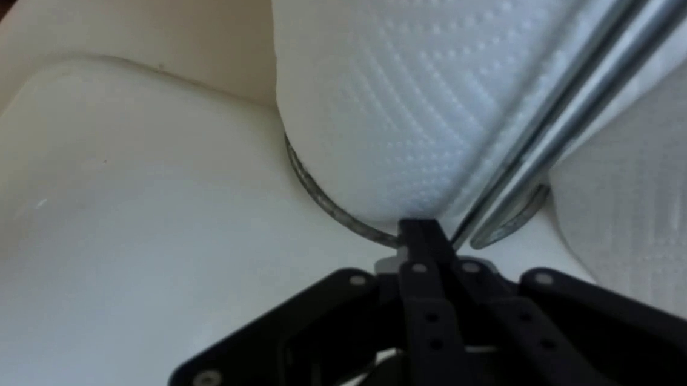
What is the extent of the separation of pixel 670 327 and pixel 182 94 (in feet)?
0.67

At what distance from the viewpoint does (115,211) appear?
204mm

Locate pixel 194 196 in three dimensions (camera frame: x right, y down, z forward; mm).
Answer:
(-69, 2, 205)

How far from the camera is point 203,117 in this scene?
0.21 metres

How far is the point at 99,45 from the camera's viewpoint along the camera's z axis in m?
0.23

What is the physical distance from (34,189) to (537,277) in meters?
0.21

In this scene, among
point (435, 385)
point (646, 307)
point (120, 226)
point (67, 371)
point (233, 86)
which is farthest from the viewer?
point (233, 86)

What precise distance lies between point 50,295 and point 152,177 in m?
0.07

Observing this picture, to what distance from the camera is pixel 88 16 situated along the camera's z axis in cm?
24.0

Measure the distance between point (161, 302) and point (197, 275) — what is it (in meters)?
0.02

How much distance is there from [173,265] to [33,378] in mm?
68

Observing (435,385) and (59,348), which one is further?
(59,348)

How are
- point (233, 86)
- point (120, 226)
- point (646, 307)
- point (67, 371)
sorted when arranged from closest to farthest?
1. point (646, 307)
2. point (67, 371)
3. point (120, 226)
4. point (233, 86)

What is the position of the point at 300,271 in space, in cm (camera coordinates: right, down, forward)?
(-1.9, 3.5, 19.5)

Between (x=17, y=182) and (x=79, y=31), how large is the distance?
0.298ft

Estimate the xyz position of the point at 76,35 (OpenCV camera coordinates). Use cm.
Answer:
(-14.2, -8.3, 23.5)

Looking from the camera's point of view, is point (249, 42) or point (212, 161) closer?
point (212, 161)

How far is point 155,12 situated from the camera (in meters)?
0.24

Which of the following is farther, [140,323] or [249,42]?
[249,42]

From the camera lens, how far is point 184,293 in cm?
19.0

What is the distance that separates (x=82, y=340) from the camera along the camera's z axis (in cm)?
18.2

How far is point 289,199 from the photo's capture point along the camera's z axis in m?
0.20

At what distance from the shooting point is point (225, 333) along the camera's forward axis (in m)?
0.18
